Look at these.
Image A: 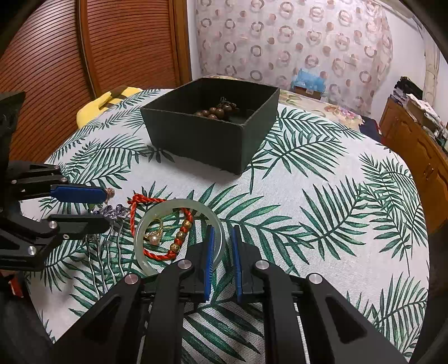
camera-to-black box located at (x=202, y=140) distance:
0.158 m
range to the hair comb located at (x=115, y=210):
0.135 m
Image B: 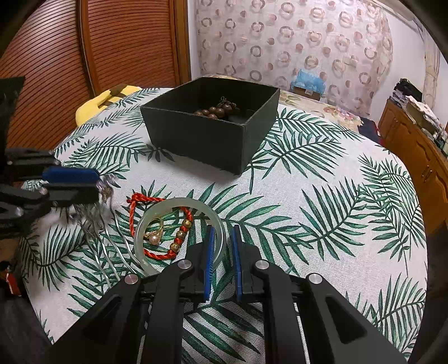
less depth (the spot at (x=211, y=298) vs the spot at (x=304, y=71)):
the spot at (x=211, y=298)
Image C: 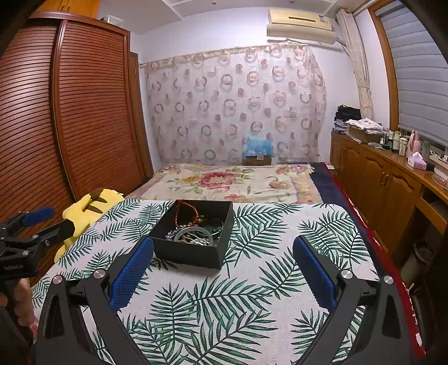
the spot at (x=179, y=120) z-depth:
2.109 m
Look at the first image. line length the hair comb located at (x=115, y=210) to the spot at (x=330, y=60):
2.140 m
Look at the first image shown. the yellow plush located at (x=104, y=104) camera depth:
0.531 m
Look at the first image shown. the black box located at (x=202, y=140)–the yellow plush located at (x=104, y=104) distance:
0.683 m
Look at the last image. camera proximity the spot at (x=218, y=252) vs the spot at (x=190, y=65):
the spot at (x=218, y=252)
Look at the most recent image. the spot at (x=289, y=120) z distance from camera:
1.884 m
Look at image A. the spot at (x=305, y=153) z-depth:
0.191 m
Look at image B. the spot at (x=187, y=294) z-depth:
0.064 m
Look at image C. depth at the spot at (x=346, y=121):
1.500 m
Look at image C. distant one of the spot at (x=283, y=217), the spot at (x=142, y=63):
the spot at (x=142, y=63)
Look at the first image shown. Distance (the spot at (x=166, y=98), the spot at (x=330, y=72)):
2.010 m
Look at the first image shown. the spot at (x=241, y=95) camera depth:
0.223 m
